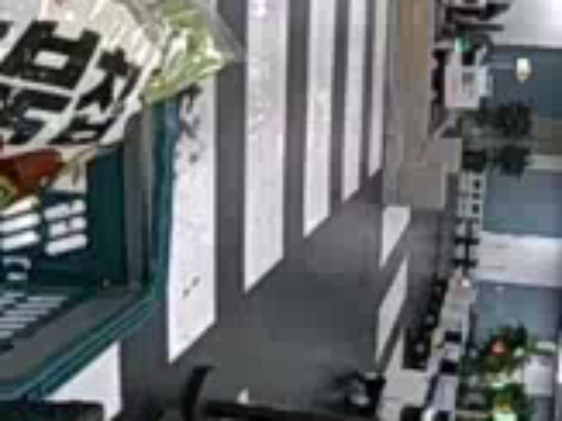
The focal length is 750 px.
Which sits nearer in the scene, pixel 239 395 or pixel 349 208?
pixel 239 395

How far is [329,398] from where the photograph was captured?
17.308 ft

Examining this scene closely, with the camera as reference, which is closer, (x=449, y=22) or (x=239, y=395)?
(x=239, y=395)

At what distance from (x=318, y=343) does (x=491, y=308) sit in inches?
428.93

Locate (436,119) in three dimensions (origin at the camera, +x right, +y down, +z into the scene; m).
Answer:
(1.984, -1.168, 9.347)

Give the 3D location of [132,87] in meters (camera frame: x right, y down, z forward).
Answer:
(-0.062, -0.053, 0.332)

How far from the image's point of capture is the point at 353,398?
5858 mm

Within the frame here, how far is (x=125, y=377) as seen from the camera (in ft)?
7.748

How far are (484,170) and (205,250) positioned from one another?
12.131 meters

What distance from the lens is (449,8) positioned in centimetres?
964.1

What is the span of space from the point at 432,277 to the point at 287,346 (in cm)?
868.6

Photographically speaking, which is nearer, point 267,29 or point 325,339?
point 267,29

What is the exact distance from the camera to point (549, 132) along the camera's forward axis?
1376.7 cm

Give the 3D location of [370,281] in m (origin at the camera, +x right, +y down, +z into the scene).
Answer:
(0.781, 0.604, 6.405)

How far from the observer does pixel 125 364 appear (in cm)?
235.2

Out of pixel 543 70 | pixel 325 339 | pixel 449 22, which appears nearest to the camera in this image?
pixel 325 339

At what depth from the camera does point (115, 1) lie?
0.290 m

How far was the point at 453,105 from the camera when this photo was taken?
891.1cm

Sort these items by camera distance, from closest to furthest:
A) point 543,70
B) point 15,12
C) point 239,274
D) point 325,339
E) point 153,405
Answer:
point 15,12 → point 153,405 → point 239,274 → point 325,339 → point 543,70

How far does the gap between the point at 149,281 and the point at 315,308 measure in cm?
422.7

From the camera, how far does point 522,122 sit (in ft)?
44.471

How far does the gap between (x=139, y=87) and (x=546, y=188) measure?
14742 mm

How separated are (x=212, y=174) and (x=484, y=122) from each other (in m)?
11.823
